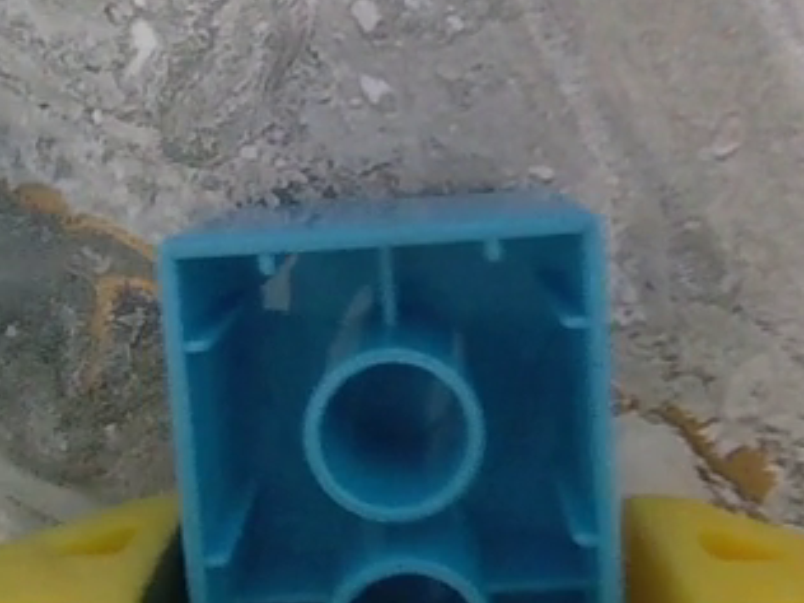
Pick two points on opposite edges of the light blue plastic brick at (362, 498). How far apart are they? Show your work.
Actual span ≈ 3.1 cm
Opposite edges: (184, 507), (611, 486)
Apparent span = √((611 - 184)² + (507 - 486)²) = 428 px
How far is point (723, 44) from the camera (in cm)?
9.2
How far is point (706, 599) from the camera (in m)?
0.07
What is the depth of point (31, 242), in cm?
9.5
